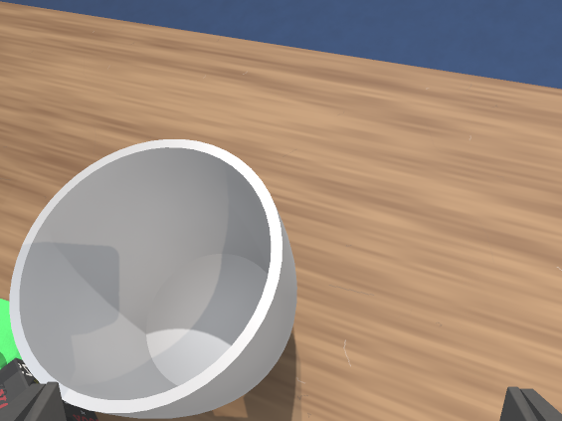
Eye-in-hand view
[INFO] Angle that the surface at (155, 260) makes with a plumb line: 18°
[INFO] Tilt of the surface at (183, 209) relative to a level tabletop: 78°
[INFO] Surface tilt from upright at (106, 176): 1°
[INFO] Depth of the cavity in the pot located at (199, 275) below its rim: 7.8 centimetres
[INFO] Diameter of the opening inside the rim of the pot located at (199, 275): 9.9 centimetres
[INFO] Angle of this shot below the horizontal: 59°
